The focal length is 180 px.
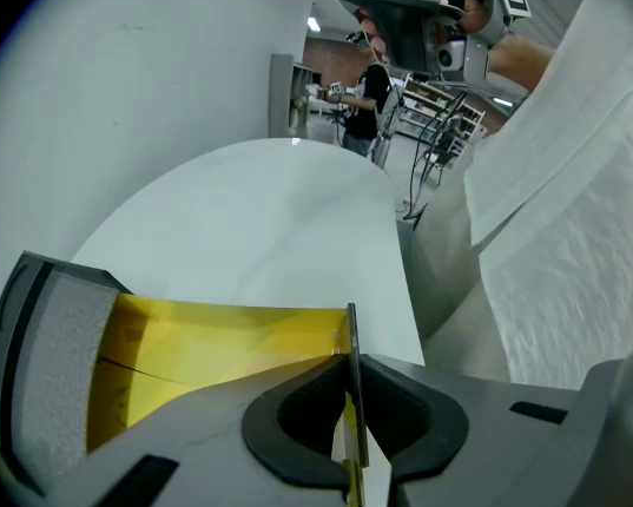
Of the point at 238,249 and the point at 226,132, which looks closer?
the point at 238,249

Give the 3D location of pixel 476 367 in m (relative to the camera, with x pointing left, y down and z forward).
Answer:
(-0.183, 0.132, 0.133)

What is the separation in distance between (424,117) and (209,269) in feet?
19.09

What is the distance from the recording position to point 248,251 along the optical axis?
0.21 m

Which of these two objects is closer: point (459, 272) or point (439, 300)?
point (459, 272)

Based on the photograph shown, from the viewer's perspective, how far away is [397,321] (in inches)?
6.28

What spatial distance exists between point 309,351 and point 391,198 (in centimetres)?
29.5

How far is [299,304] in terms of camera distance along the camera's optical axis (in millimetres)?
170

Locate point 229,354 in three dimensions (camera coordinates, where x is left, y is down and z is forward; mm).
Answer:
(79, 86, 138)

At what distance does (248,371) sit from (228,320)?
47mm

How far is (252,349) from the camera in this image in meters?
0.14

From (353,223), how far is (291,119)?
5.333 feet

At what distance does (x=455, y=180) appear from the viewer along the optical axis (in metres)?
0.23

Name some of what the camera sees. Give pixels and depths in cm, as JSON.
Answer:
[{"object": "yellow drawer", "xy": [222, 346], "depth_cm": 14.2}]

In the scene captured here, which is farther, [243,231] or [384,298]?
[243,231]

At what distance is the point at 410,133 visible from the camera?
406.0 cm

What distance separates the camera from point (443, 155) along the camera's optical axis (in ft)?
8.29

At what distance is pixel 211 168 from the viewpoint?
341 mm
